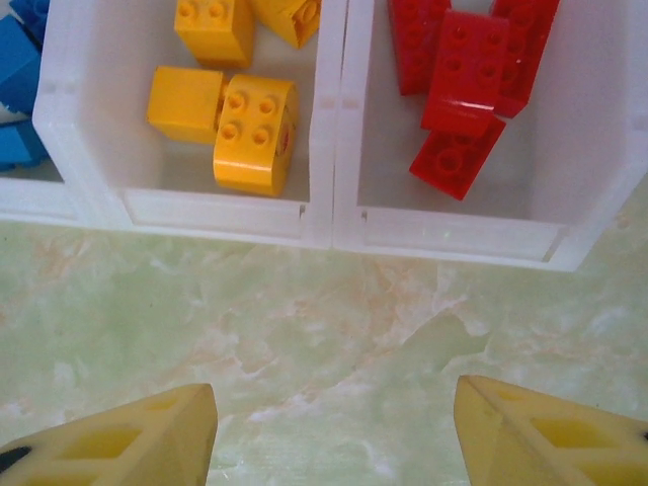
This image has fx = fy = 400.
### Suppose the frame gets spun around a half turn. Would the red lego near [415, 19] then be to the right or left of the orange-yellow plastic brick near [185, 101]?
left

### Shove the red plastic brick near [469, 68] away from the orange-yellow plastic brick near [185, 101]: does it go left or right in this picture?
right

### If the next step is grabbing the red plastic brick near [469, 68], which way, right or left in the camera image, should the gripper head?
right

